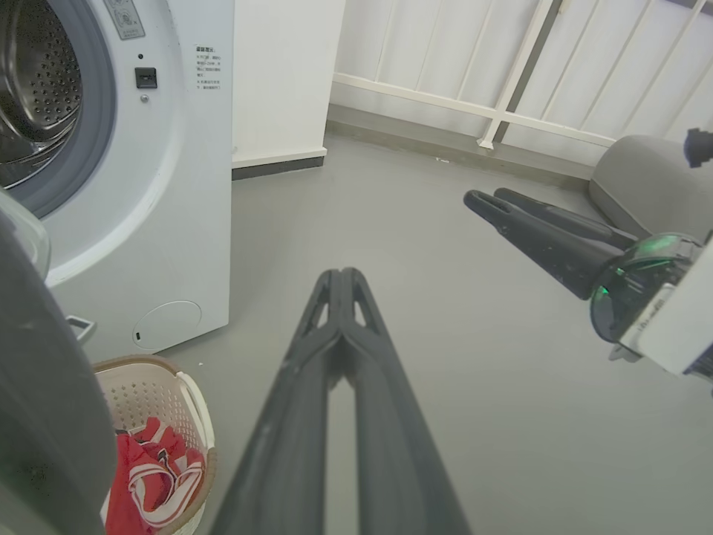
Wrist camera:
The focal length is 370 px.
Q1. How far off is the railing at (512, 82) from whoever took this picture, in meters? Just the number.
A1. 1.560

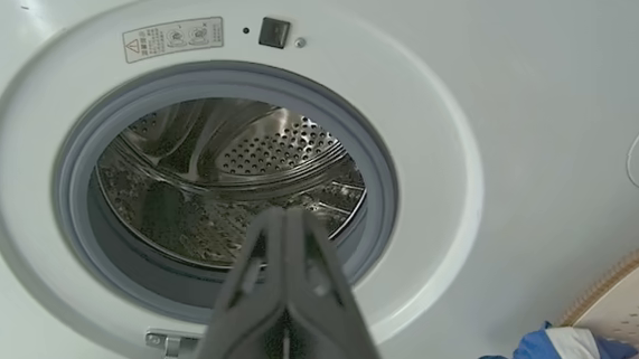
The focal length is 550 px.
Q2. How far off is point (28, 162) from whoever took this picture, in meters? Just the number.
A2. 0.489

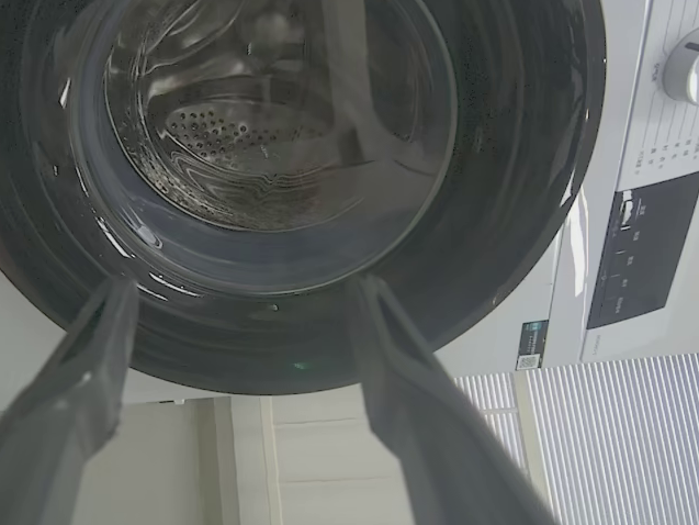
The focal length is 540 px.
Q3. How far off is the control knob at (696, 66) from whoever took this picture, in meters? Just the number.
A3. 0.434

